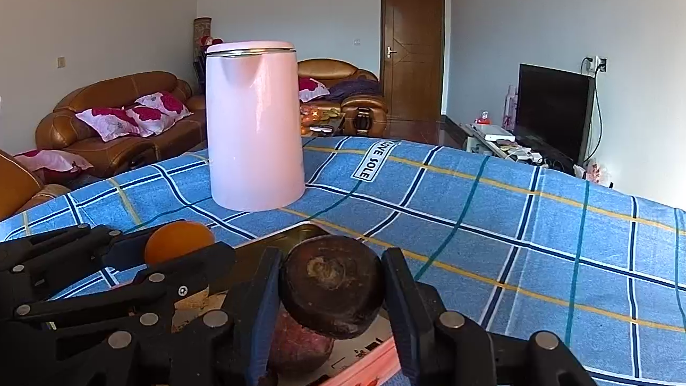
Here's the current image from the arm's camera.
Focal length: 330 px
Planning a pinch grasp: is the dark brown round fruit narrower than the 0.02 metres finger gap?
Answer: Nope.
